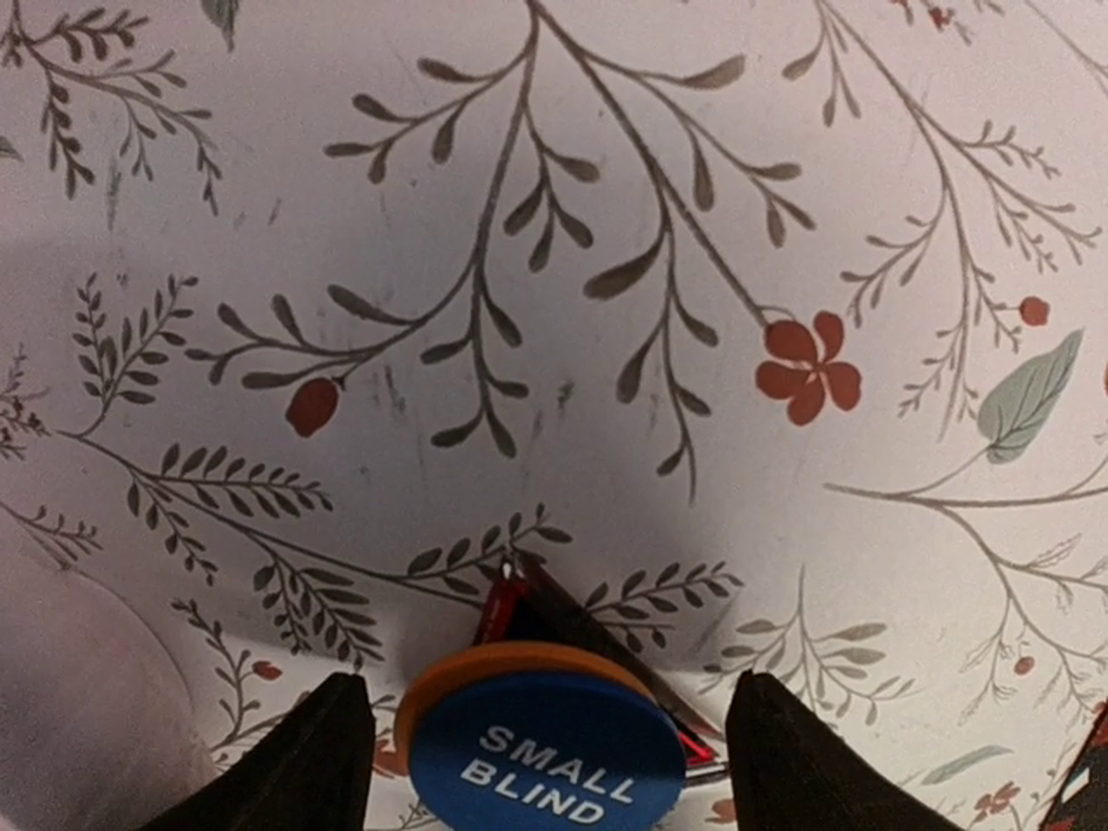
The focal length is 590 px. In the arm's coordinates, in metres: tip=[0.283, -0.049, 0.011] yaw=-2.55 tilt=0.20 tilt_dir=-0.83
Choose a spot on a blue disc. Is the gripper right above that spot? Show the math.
Blue disc: pixel (537, 752)
Spot straight below the gripper: (550, 706)
Gap right in the image ≈ -0.002 m
Gap up in the image ≈ -0.002 m
Image right, in the arm's axes = (cos(yaw), sin(yaw)) = (cos(-2.55), sin(-2.55)) = (-0.830, -0.558)
Image up, in the arm's axes = (-sin(yaw), cos(yaw)) = (0.558, -0.830)
Move = gap right × image right + gap up × image up = -0.002 × (-0.830, -0.558) + (-0.002) × (0.558, -0.830) = (0.001, 0.003) m
Goal = tip + move = (0.283, -0.049) + (0.001, 0.003) = (0.284, -0.046) m
Distance to move = √(0.001² + 0.003²) = 0.003 m
Lined up (within 0.02 m)? 0.003 < 0.02, so yes
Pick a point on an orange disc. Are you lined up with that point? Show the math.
Orange disc: pixel (482, 662)
Spot straight below the gripper: (550, 706)
Gap right in the image ≈ -0.010 m
Gap up in the image ≈ 0.013 m
Image right, in the arm's axes = (cos(yaw), sin(yaw)) = (cos(-2.55), sin(-2.55)) = (-0.830, -0.558)
Image up, in the arm's axes = (-sin(yaw), cos(yaw)) = (0.558, -0.830)
Move = gap right × image right + gap up × image up = -0.010 × (-0.830, -0.558) + 0.013 × (0.558, -0.830) = (0.016, -0.005) m
Goal = tip + move = (0.283, -0.049) + (0.016, -0.005) = (0.299, -0.054) m
Distance to move = √(0.016² + (-0.005)²) = 0.017 m
Lined up (within 0.02 m)? 0.017 < 0.02, so yes
